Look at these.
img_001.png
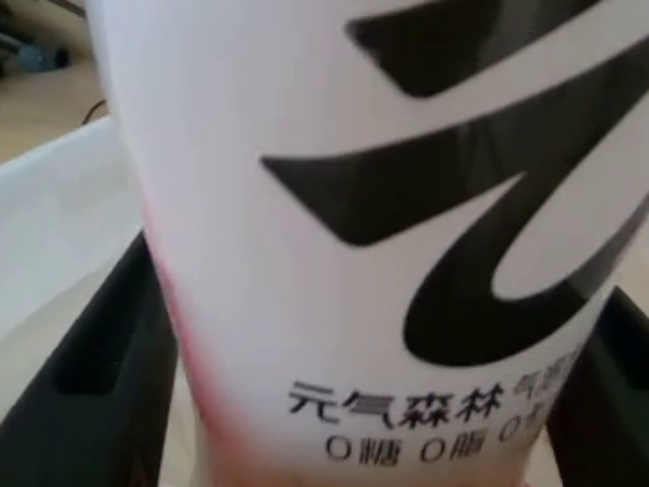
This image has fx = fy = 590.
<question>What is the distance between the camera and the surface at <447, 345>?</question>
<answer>6.2 centimeters.</answer>
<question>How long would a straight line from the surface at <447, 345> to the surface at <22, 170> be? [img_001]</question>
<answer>10.5 centimeters.</answer>
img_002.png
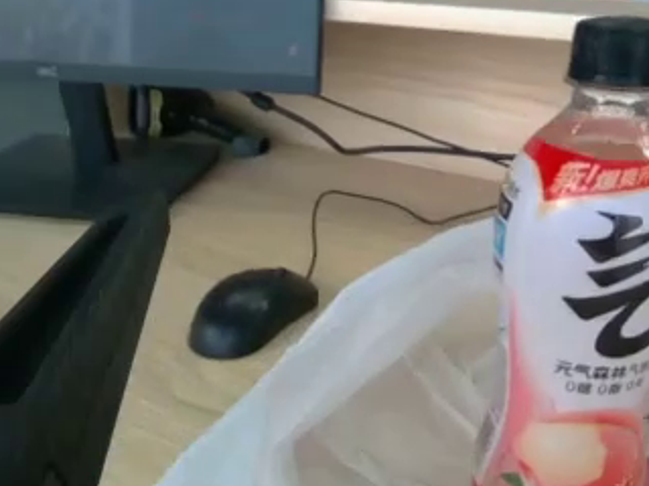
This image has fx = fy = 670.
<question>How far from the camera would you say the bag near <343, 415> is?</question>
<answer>31.4 centimeters.</answer>
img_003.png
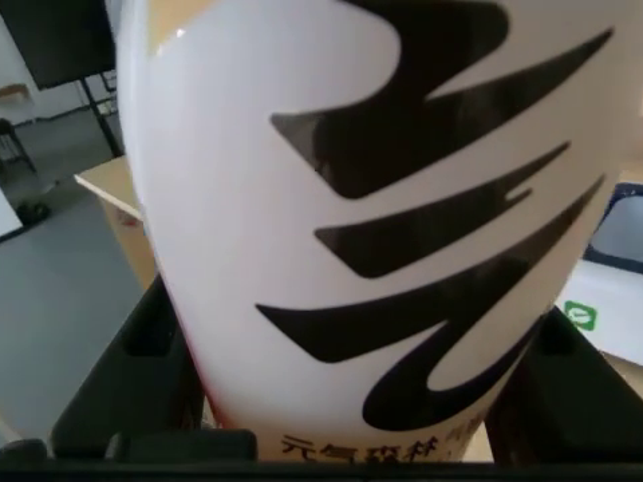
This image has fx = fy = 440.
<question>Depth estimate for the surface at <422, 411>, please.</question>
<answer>7.0 centimeters.</answer>
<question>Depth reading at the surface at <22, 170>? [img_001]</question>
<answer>12.6 centimeters.</answer>
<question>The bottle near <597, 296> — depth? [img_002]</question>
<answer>18.7 centimeters.</answer>
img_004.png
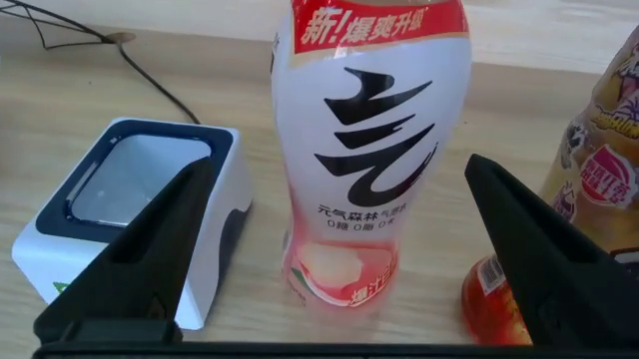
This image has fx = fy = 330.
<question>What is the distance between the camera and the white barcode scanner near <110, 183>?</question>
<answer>16.9 centimeters.</answer>
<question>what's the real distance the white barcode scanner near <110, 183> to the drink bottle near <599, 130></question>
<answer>21.1 centimeters.</answer>
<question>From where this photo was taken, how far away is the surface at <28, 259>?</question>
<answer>14.5 centimeters.</answer>
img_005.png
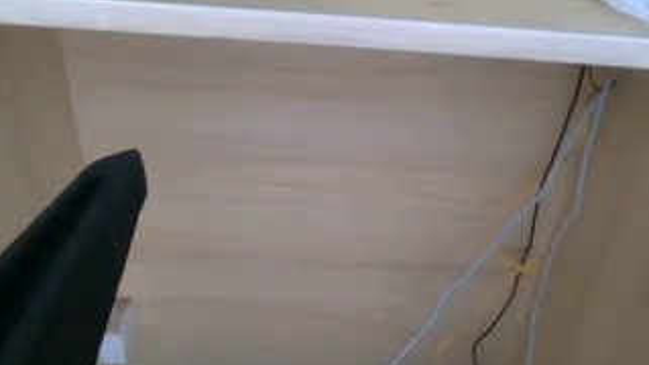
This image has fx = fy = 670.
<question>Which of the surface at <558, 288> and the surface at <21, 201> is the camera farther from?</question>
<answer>The surface at <558, 288>.</answer>
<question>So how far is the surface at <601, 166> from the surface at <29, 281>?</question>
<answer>86.8 centimeters.</answer>
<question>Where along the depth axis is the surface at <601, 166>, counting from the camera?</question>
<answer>86.5 centimeters.</answer>
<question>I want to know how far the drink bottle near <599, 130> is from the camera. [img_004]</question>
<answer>10.8 centimeters.</answer>
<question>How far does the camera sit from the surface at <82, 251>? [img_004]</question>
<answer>14.4 centimeters.</answer>
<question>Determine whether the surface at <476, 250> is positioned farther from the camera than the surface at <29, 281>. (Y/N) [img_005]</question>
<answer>Y.</answer>
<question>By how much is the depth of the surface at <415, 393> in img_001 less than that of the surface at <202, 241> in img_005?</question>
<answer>100.4 centimeters.</answer>
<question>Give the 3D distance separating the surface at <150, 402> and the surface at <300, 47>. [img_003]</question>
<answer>5.9 centimeters.</answer>
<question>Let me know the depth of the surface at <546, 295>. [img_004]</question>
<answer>7.9 centimeters.</answer>
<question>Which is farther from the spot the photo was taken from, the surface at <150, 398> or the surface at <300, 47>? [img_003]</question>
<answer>The surface at <150, 398>.</answer>
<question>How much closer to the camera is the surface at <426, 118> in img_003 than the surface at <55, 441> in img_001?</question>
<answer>2.5 centimeters.</answer>
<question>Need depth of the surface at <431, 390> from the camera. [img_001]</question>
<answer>6.5 centimeters.</answer>
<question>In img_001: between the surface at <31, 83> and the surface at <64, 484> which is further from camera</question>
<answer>The surface at <31, 83>.</answer>
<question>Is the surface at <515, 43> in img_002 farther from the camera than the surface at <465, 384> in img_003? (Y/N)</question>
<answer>Y.</answer>
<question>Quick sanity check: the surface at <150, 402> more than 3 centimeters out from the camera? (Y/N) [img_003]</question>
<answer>Y.</answer>
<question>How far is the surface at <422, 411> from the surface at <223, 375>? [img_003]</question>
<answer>3.2 centimeters.</answer>
